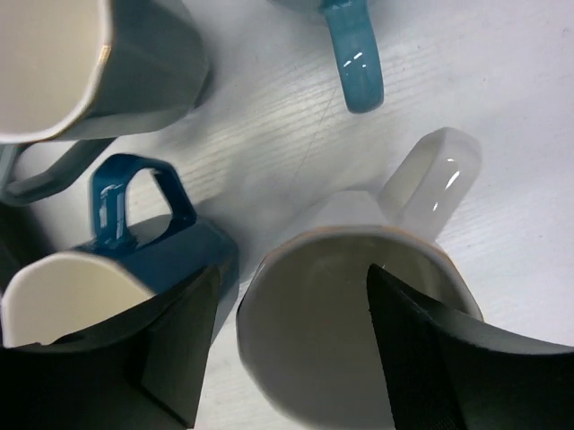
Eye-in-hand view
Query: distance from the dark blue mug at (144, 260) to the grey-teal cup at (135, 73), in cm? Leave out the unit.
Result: 7.2
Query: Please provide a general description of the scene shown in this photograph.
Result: Several glazed mugs in blue, grey-teal and pale grey tones stand close together on a light-coloured surface, viewed from above. The dark fingers of a gripper enter from the lower edge, and one of them extends over the opening of the pale mug.
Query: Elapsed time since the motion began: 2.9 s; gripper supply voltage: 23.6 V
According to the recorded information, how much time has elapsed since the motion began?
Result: 2.9 s
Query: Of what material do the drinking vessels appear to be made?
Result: They appear to be made of glazed ceramic.
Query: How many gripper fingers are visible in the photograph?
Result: Two fingers.
